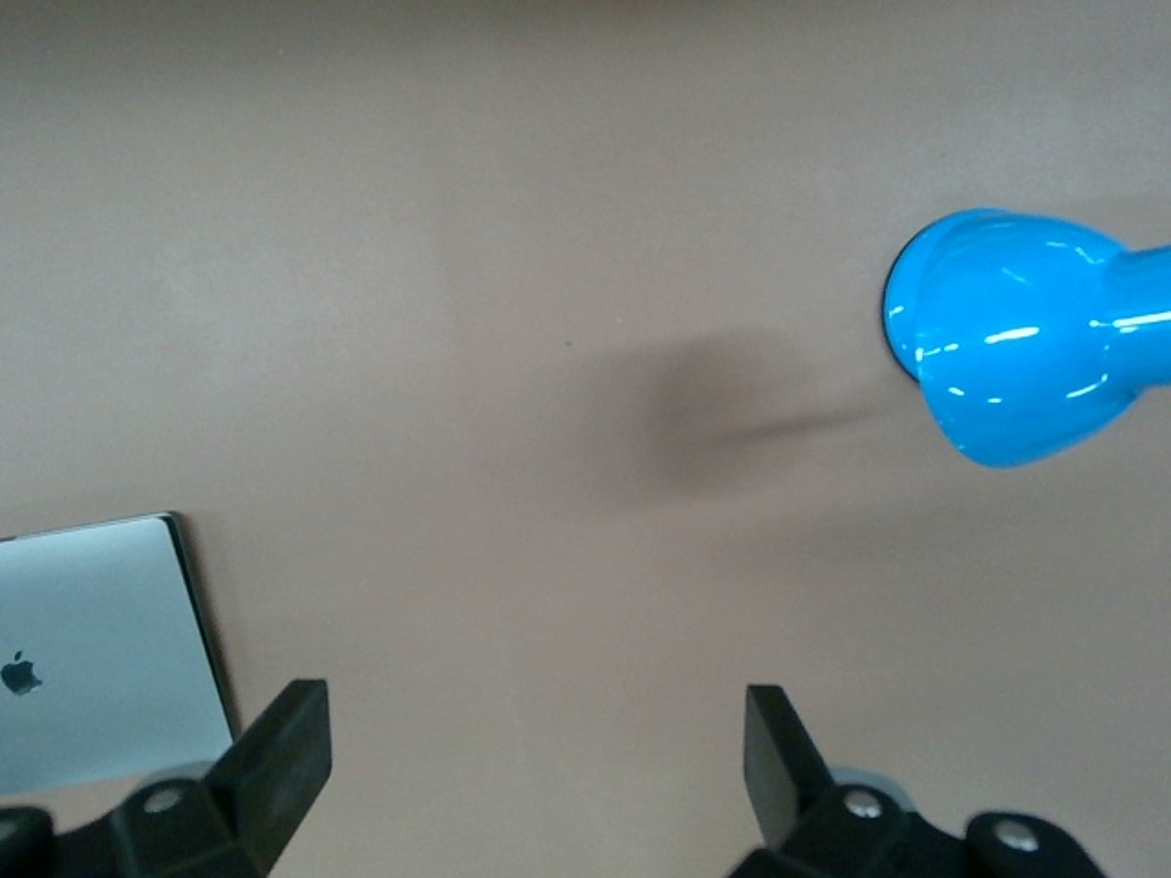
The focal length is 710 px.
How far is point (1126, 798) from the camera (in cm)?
59.9
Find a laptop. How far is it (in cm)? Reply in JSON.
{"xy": [112, 685], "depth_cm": 57.1}
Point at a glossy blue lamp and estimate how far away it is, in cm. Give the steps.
Position in the image: (1031, 324)
Opposite edges: (1027, 216), (1027, 461)
Span in pixels = 461 − 216 = 245 px
Actual span ≈ 10.9 cm
Distance = focal length × actual span / span in pixels = 710 × 10.9 / 245 = 31.6 cm
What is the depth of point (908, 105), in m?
0.52
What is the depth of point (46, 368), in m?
0.54
